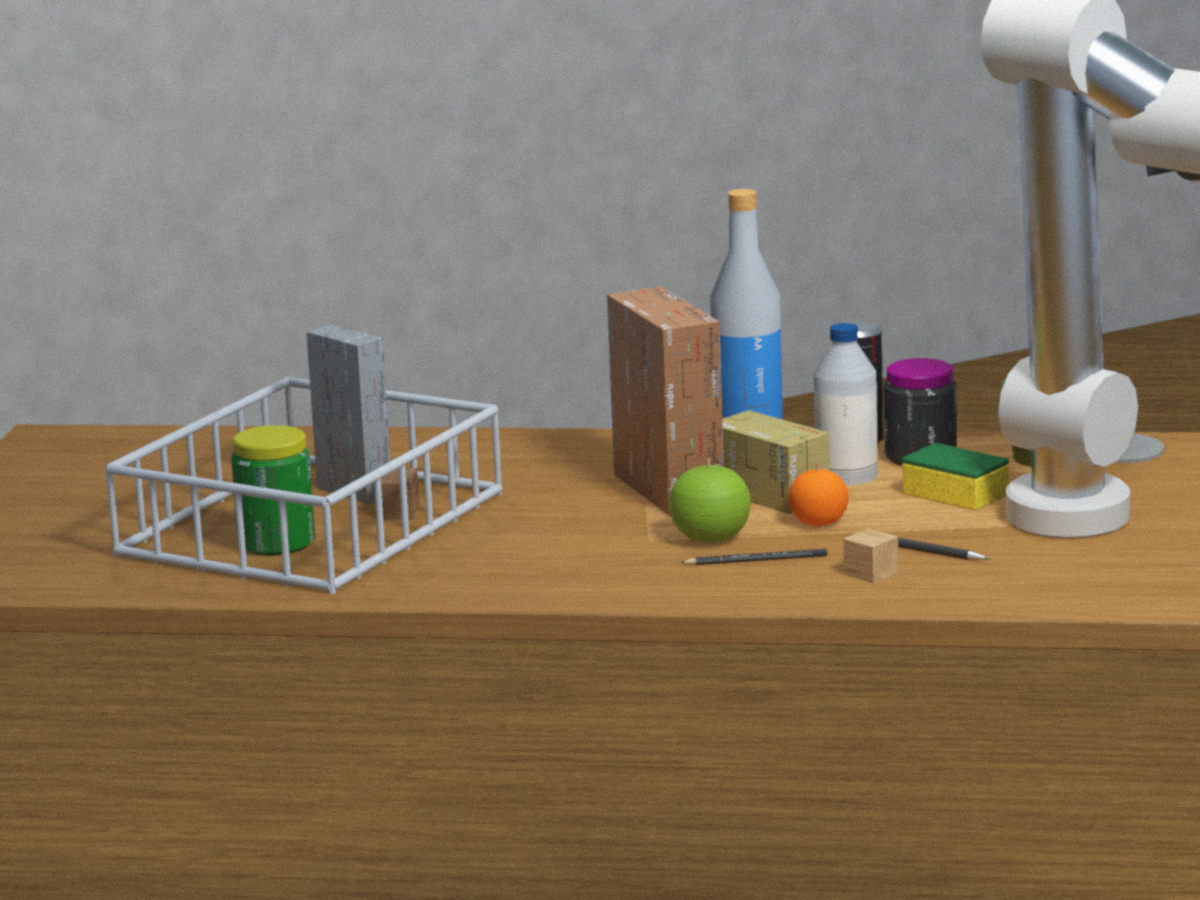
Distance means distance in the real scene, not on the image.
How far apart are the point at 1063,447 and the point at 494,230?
3255mm

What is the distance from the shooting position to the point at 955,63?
700.7 centimetres

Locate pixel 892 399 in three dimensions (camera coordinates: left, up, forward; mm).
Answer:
(-317, 55, 3676)

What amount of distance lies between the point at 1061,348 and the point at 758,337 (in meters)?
0.385

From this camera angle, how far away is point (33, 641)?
587.1 cm

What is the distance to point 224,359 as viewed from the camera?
6397mm

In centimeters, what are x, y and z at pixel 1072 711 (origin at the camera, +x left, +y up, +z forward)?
(-75.2, -41.6, 540.2)

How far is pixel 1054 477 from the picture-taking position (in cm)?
346.9

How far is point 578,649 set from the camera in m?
5.737

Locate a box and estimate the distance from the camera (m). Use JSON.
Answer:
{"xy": [771, 455], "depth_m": 3.562}

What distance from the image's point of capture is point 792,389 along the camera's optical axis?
7.029 m

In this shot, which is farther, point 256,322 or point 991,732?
point 256,322

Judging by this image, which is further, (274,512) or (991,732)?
(991,732)

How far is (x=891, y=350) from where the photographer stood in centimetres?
712.2

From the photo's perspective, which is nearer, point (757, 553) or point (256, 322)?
point (757, 553)

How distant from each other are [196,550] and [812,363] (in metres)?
3.682

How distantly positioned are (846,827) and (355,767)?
0.800 metres

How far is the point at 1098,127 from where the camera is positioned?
23.702ft

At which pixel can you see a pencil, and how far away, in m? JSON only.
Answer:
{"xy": [757, 557], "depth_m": 3.431}
